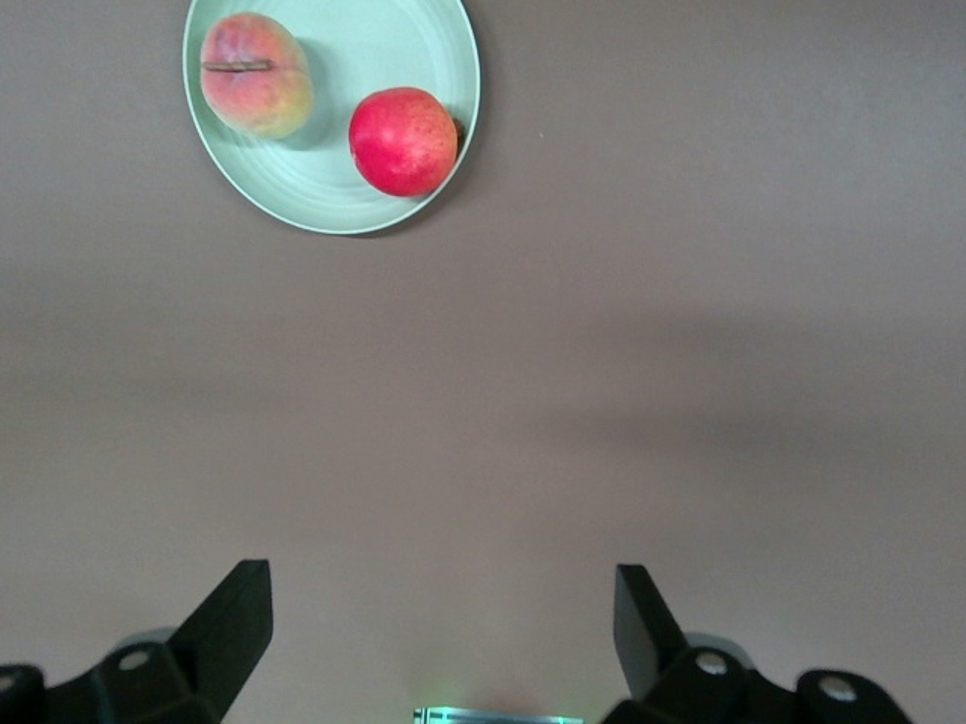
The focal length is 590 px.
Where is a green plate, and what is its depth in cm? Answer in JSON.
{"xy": [367, 46], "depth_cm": 45.7}
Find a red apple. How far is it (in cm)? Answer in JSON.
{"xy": [403, 139], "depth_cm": 41.6}
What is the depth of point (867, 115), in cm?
46.3
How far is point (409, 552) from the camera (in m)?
0.592
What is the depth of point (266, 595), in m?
0.149
